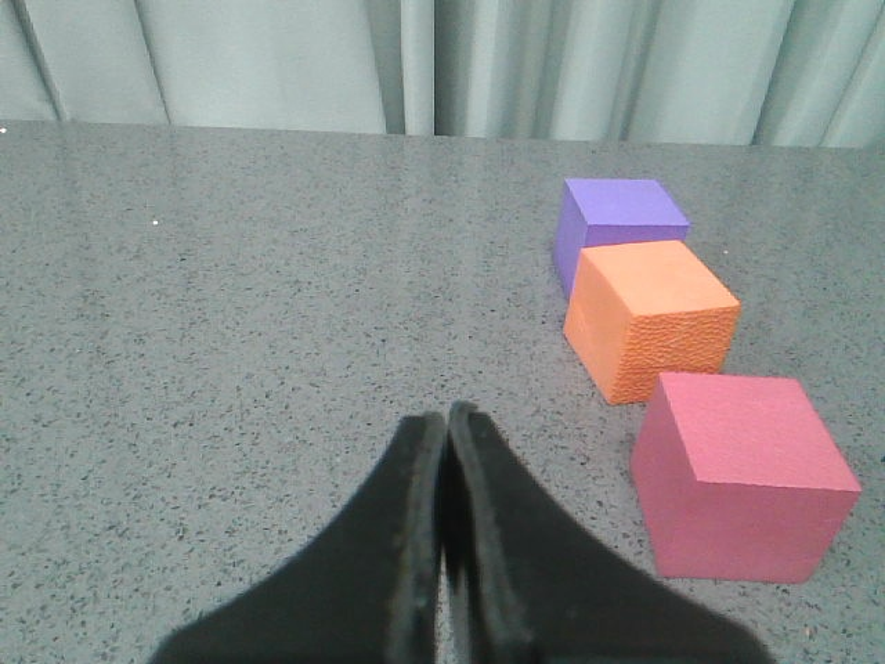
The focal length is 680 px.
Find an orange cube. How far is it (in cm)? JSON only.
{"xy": [650, 310], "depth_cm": 32.3}
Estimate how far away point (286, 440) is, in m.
0.324
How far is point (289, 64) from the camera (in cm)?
60.0
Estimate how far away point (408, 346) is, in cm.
38.5
